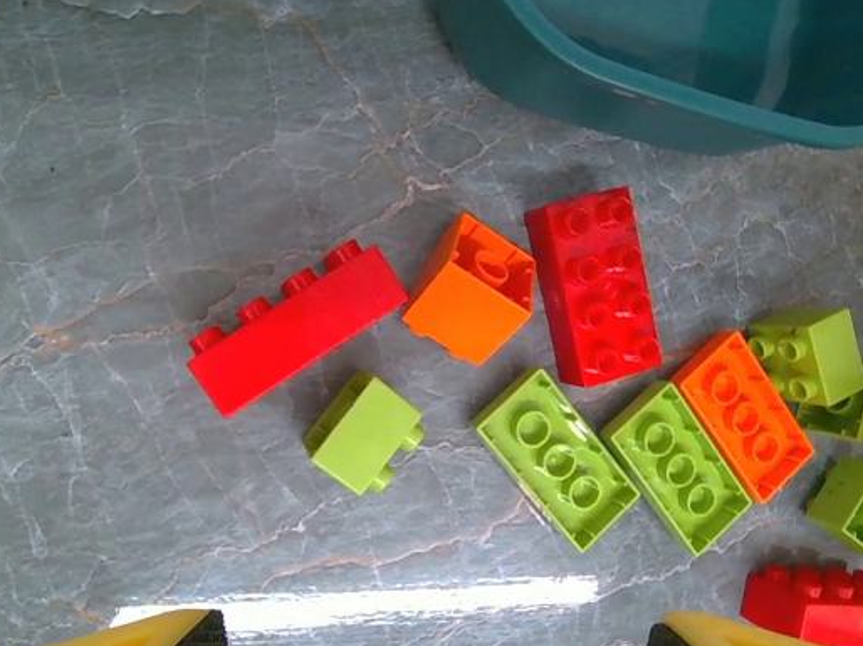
Query: What lateral direction should the gripper take to retreat from the orange brick at pixel 729,391?
Result: left
Query: If you had to move the big green brick at pixel 659,437 by hand to line it up with the gripper, which sideways direction in the image would you move it?
Result: left
Query: For the gripper to line itself up with the teal container at pixel 695,72, does it need to move left or right?
Result: right
Query: Using the orange brick at pixel 729,391 as the origin, is the teal container at pixel 695,72 up or down along the image's vertical axis?
Result: up
Query: Does pushing the gripper 3.7 inches ahead make its fingertips undershoot the teal container at pixel 695,72? Return a boolean.
Result: true
Query: With respect to the teal container at pixel 695,72, does the big green brick at pixel 659,437 appear down or up in the frame?
Result: down
